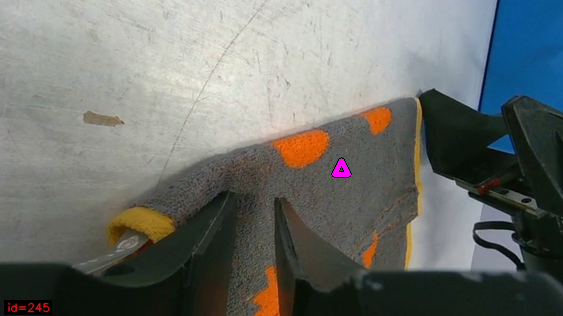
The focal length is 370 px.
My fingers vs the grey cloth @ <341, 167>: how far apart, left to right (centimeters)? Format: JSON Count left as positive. {"left_cm": -4.9}
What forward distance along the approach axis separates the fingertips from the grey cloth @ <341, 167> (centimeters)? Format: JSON {"result_cm": 5.2}
